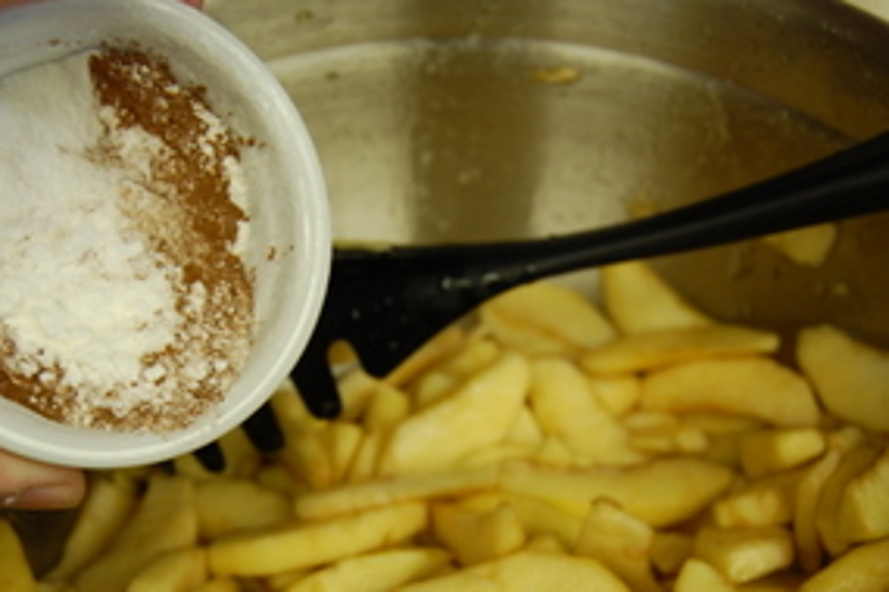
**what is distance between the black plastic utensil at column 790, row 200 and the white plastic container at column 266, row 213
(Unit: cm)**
12.0 cm

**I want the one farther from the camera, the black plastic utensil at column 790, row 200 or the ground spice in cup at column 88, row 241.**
the black plastic utensil

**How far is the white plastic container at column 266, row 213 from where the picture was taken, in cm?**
36.6 cm

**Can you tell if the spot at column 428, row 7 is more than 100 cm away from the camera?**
no

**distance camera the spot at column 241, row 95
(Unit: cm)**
35.6 cm

